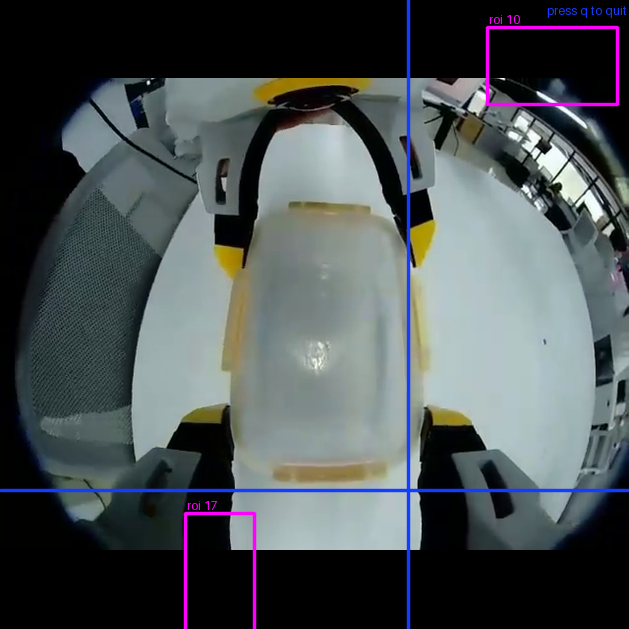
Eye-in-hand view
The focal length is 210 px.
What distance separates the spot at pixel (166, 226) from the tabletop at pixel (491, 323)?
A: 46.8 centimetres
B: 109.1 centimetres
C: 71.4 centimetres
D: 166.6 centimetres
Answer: A
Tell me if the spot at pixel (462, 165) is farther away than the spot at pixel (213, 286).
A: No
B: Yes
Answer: B
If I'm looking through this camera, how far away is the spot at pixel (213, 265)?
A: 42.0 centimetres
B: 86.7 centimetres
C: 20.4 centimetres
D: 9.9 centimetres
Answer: C
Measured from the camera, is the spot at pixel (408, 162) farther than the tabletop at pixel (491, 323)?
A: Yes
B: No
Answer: B
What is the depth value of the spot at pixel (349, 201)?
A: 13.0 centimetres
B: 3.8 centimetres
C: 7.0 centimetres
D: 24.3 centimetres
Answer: D
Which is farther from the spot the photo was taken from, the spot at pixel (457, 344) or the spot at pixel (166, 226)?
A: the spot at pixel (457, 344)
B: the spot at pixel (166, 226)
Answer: B
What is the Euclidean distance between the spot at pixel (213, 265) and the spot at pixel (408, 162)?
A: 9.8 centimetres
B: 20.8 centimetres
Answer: B
